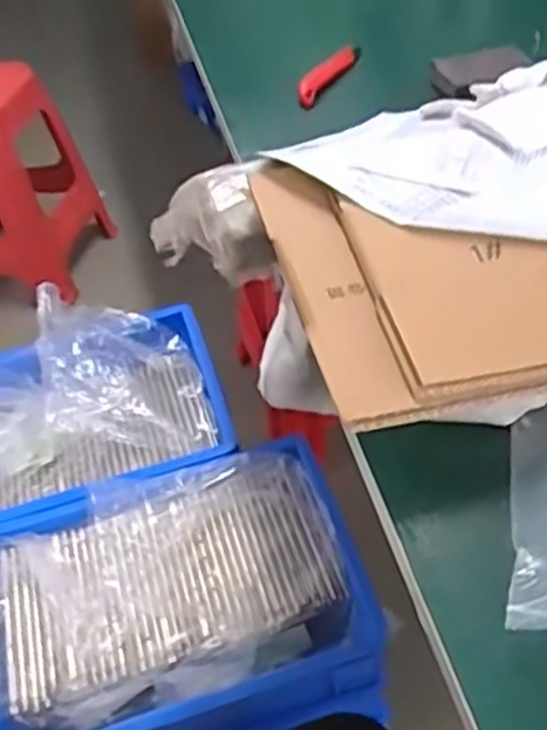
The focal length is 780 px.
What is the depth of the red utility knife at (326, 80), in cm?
84.7
